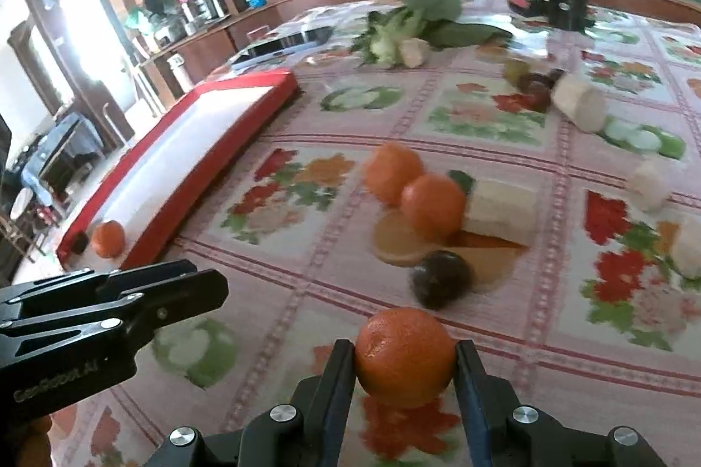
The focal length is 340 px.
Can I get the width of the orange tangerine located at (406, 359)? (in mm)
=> I'd put it at 33 millimetres.
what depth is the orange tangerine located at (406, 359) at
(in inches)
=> 4.0 inches or so.
